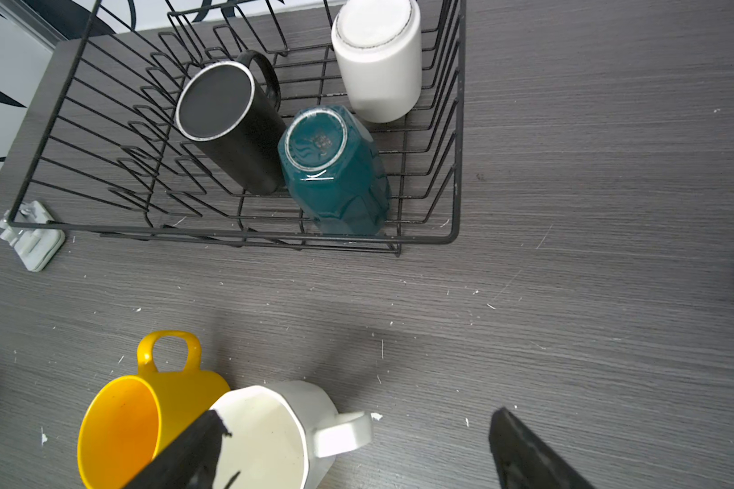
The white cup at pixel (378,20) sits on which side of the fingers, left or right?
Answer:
Right
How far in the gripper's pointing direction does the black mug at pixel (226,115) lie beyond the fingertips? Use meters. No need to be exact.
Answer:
0.22 meters
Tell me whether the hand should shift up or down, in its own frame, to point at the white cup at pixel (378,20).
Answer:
Up
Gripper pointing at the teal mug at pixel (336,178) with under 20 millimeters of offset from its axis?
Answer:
No
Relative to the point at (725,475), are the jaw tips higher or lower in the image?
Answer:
Higher
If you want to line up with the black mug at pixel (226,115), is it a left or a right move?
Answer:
Left
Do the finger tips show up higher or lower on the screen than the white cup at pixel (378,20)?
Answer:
Lower
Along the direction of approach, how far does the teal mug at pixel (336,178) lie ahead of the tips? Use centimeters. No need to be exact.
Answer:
15 centimeters
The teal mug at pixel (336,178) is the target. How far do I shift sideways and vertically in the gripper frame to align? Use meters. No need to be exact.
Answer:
Left 0.01 meters, then up 0.04 meters
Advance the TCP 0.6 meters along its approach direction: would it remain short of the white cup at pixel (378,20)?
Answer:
No
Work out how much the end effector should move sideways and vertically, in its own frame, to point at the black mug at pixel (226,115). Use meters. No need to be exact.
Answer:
Left 0.11 meters, then up 0.07 meters
